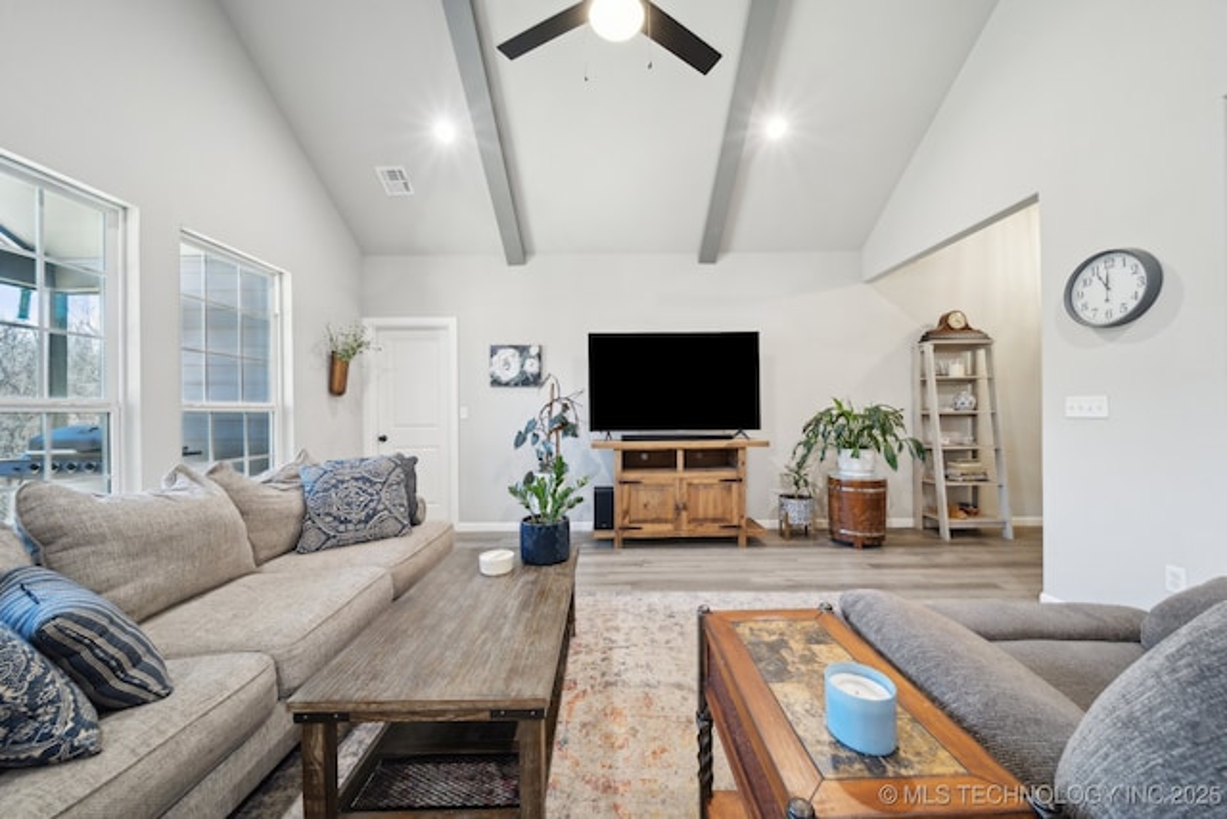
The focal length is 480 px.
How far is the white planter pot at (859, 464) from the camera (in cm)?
388.7
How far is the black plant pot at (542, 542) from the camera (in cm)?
207.4
